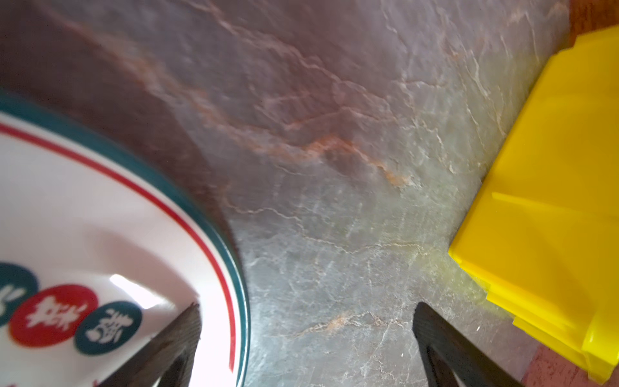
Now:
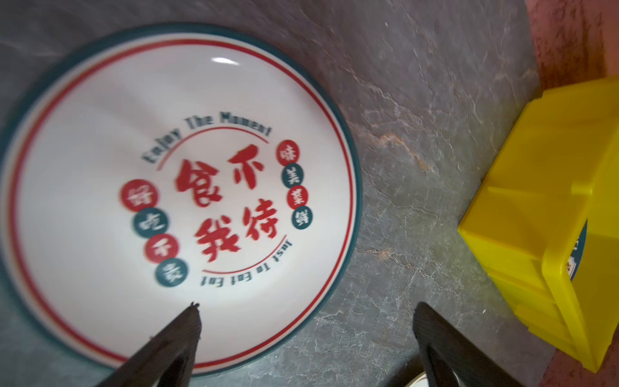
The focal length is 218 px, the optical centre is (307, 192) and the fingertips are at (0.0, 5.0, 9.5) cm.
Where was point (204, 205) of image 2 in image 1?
out of view
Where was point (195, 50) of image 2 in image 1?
out of view
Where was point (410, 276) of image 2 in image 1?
[381, 333]
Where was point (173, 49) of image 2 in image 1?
out of view
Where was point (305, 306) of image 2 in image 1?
out of view
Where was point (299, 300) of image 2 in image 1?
out of view
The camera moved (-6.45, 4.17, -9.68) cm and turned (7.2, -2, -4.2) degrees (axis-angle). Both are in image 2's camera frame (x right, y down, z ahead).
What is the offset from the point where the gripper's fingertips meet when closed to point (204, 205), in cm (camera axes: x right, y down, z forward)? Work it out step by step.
Match in image 1: out of view, so can't triangulate
Depth by eye ~ 14.6 cm
Right of the camera = (x - centre x) * depth / focal length = (204 - 307) * 14.6 / 218 = -6.9 cm
Down from the camera = (y - centre y) * depth / focal length = (205 - 192) * 14.6 / 218 = 0.9 cm
Offset = (right, down, depth) - fingertips = (-6.9, 0.9, 14.6) - (0.0, 5.0, 9.5) = (-6.9, -4.1, 5.1) cm
If I closed now, would that point be between the fingertips? no
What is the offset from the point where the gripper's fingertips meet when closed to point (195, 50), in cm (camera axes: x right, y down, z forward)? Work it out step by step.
Match in image 1: out of view, so can't triangulate
Depth by eye ~ 12.7 cm
Right of the camera ~ -6.5 cm
Down from the camera ~ -7.7 cm
Offset = (right, down, depth) - fingertips = (-6.5, -7.7, 12.7) - (0.0, 5.0, 9.5) = (-6.5, -12.7, 3.2) cm
If I closed now, would that point be between the fingertips? no
